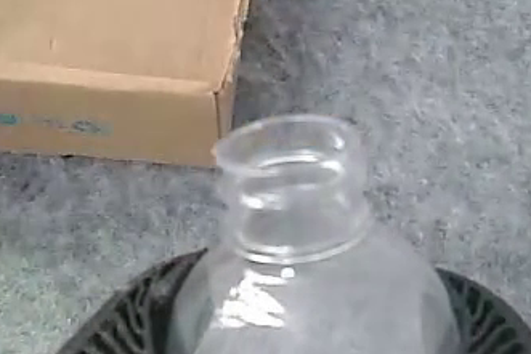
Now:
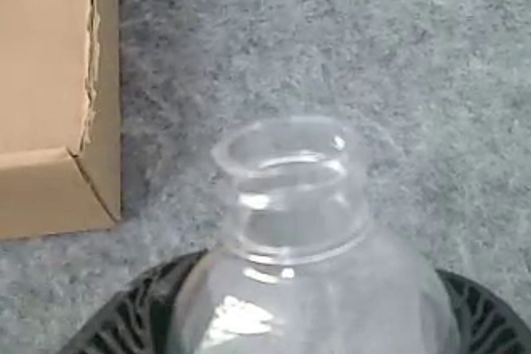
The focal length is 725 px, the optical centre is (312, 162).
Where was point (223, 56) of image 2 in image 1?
[350, 19]
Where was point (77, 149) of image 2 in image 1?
[219, 87]
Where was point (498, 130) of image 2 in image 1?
out of view
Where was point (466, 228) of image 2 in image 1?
out of view
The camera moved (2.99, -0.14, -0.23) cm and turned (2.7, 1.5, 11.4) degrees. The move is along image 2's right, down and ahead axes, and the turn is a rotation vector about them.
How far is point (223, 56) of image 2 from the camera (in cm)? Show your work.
Same point in image 1: (350, 19)
Lens distortion: small
Corrected for the turn = (350, 19) rotated by (-2.7, -1.5, -11.4) degrees = (305, 51)
Shift in x = 305 - 223 = 82 px
Pixels from centre = 305 - 312 = -7 px
Depth = (focal length * move right - pixels from centre * move ahead) / shift = (725 * 2.99 - (-7) * (-0.23)) / 82 = (2167.75 - 1.61) / 82 = 2166.14 / 82 = 26.4 cm
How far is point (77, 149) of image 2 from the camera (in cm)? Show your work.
Same point in image 1: (219, 87)
Lens distortion: small
Corrected for the turn = (219, 87) rotated by (-2.7, -1.5, -11.4) degrees = (190, 143)
Shift in x = 190 - 77 = 113 px
Pixels from centre = 190 - 312 = -122 px
Depth = (focal length * move right - pixels from centre * move ahead) / shift = (725 * 2.99 - (-122) * (-0.23)) / 113 = (2167.75 - 28.06) / 113 = 2139.69 / 113 = 18.9 cm
